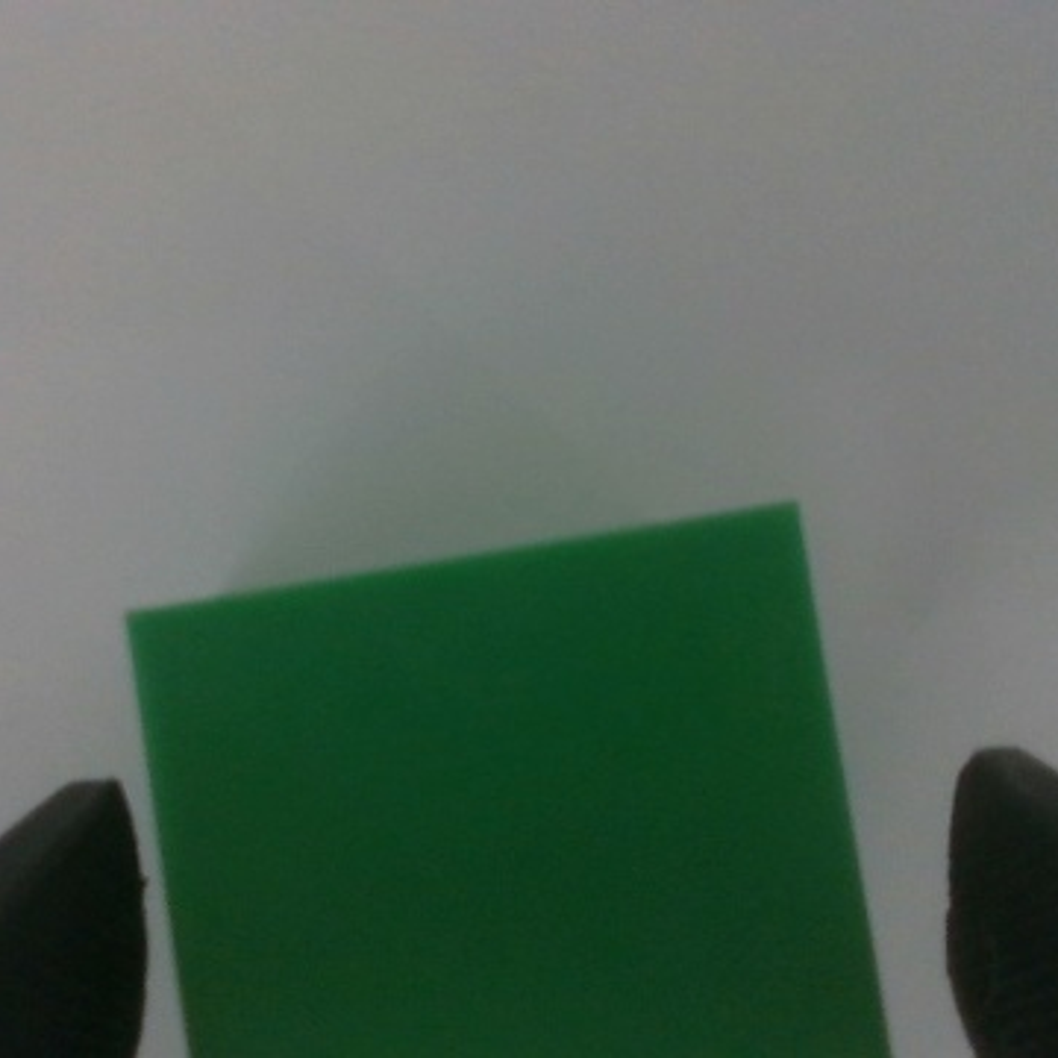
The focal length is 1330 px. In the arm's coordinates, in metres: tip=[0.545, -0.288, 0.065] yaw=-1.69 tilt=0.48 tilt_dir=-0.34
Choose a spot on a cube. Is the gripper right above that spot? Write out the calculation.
Cube: pixel (501, 794)
Going straight down, the gripper lands at: (570, 855)
Gap right in the image ~ -0.008 m
Gap up in the image ~ 0.007 m
Image right, in the arm's axes = (cos(yaw), sin(yaw)) = (cos(-1.69), sin(-1.69)) = (-0.119, -0.993)
Image up, in the arm's axes = (-sin(yaw), cos(yaw)) = (0.993, -0.119)
Move = gap right * image right + gap up * image up = -0.008 * (-0.119, -0.993) + 0.007 * (0.993, -0.119) = (0.008, 0.007) m
Target = tip + move = (0.545, -0.288) + (0.008, 0.007) = (0.553, -0.281) m
Length of the move = sqrt(0.008**2 + 0.007**2) = 0.011 m
Lined up (within 0.02 m)? 0.011 < 0.02, so yes
